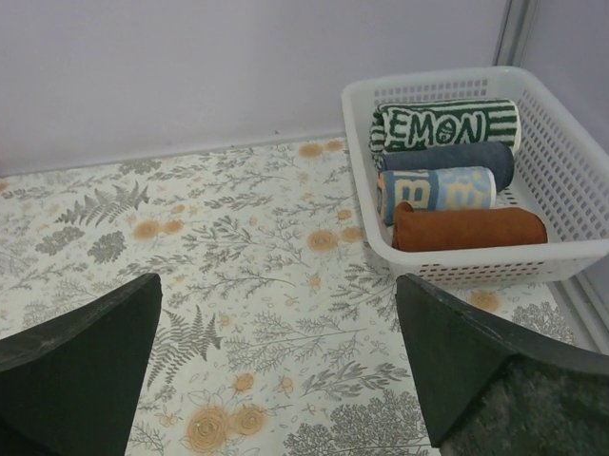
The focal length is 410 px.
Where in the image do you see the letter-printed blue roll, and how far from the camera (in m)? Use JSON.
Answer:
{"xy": [434, 188], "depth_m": 0.496}

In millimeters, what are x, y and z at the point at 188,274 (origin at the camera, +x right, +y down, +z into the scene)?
(-153, 61, 534)

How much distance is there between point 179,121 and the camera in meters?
0.71

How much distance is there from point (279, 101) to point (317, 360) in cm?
44.2

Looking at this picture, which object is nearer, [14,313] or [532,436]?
[532,436]

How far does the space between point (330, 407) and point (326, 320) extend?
0.10 metres

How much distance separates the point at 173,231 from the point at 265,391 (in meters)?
0.28

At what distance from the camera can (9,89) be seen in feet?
2.13

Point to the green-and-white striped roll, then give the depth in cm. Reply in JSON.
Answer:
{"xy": [443, 123], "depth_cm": 56.2}

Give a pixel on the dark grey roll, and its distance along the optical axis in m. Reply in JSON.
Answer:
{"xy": [448, 157], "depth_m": 0.541}

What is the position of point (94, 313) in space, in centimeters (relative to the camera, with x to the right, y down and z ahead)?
(-5.3, 2.2, 9.9)

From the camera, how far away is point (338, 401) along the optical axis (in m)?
0.40

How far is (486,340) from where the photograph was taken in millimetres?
88

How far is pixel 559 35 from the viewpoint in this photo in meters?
0.53

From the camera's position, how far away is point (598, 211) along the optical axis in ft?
1.48

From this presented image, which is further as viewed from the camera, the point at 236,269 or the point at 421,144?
the point at 421,144

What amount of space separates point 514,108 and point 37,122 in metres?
0.76

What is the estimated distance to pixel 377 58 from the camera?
652mm

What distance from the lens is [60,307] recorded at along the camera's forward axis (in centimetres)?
51.6

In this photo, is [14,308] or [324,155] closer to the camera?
[14,308]

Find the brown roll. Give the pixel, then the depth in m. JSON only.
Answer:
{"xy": [467, 228], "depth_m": 0.438}
